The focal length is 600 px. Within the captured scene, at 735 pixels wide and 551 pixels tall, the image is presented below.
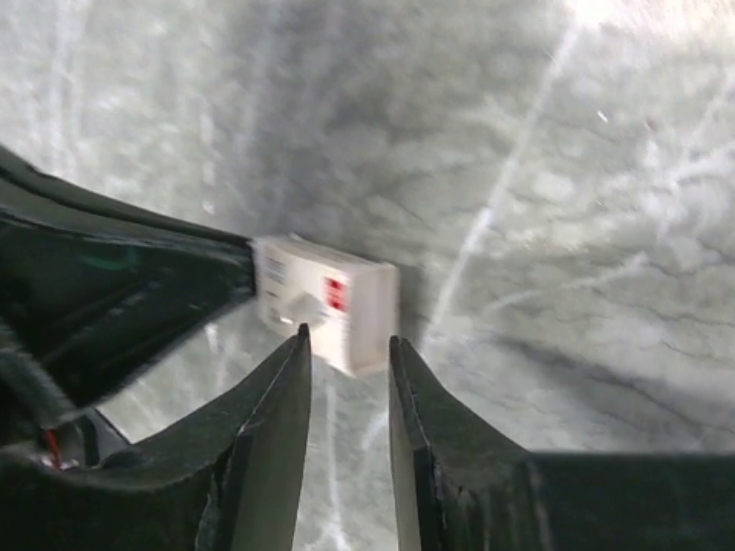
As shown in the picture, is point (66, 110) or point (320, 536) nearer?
point (320, 536)

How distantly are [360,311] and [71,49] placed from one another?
25.6 cm

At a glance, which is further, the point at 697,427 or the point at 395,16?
the point at 395,16

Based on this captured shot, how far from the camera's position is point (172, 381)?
0.313 m

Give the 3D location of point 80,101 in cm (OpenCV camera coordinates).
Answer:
(-15.7, -9.5, 32.9)

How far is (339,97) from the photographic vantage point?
0.609ft

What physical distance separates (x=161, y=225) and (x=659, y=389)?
150 millimetres

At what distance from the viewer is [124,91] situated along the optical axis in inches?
11.34

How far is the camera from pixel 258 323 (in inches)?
9.59

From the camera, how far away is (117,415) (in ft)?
1.260

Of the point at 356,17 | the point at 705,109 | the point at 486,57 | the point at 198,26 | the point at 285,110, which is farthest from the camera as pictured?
the point at 198,26

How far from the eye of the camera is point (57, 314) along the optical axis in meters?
0.179

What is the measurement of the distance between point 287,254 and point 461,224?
0.058m

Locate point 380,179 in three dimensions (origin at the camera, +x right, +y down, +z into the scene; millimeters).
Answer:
(4, -28, 180)

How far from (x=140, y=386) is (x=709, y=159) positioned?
316mm

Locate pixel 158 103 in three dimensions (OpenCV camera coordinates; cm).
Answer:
(-9.3, -7.6, 26.7)

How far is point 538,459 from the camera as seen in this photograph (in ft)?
0.112

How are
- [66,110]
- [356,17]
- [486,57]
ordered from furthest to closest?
[66,110]
[356,17]
[486,57]

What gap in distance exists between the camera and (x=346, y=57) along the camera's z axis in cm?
18.0

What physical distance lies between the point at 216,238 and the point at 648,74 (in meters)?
0.139

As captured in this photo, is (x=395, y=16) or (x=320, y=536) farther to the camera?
(x=320, y=536)

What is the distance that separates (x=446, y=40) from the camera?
0.154 metres
